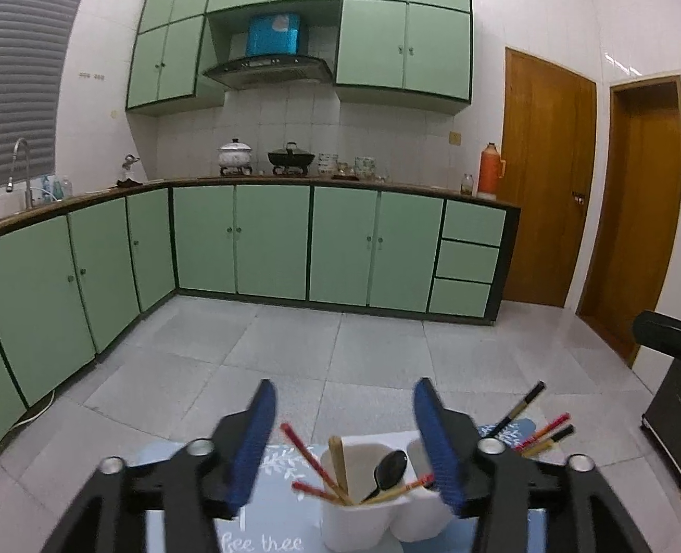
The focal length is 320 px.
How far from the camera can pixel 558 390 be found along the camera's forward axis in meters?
1.265

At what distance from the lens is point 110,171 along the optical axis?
174.4 cm

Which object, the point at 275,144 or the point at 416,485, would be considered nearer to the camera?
the point at 416,485

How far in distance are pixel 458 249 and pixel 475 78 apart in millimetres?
1337

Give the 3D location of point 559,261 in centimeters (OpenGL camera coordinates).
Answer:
(182.8, 16.4, -221.6)

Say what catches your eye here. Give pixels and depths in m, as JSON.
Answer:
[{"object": "black spoon", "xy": [392, 469], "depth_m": 0.241}, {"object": "white two-cup holder", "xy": [371, 521], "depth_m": 0.214}]

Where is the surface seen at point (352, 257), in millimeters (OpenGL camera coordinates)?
(67, 110, -1831)

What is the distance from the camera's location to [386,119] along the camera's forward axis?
6.688 ft

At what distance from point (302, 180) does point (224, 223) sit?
0.547 meters

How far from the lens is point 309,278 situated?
1904 millimetres

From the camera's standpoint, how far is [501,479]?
2.41 inches

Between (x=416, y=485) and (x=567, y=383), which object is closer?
(x=416, y=485)

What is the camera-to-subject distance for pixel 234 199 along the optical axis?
1.787m

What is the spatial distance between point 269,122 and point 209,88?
52.9 centimetres

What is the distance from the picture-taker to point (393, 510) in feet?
0.688

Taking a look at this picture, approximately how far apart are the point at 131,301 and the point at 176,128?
1521mm

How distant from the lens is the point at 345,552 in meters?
0.244
